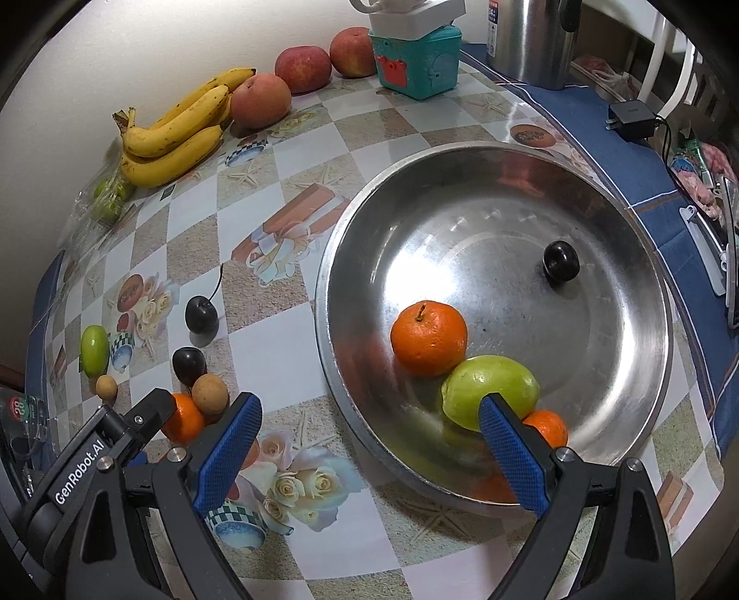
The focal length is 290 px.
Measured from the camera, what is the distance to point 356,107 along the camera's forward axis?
0.791 ft

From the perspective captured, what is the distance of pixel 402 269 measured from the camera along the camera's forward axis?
0.580ft

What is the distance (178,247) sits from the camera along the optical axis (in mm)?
220

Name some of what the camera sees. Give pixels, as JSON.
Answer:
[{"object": "wide polished steel bowl", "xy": [614, 231]}]

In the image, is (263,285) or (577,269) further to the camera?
(263,285)

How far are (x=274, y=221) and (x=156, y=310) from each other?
0.137 metres

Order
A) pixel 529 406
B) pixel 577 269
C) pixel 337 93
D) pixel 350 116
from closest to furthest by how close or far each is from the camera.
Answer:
pixel 529 406 → pixel 577 269 → pixel 350 116 → pixel 337 93

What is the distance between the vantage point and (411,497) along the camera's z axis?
136 millimetres

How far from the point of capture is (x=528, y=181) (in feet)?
0.549

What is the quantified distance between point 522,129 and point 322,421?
1.011 ft

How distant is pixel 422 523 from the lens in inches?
5.10

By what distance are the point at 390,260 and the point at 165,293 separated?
201 millimetres

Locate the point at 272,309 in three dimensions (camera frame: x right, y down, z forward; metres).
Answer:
(-0.065, -0.005, 0.185)

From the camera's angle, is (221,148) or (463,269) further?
(221,148)

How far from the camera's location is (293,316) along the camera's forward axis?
0.181 m

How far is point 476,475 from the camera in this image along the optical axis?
12.2 centimetres

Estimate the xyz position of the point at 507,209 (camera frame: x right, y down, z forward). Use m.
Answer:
(0.102, -0.079, 0.178)

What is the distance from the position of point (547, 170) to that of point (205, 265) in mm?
280
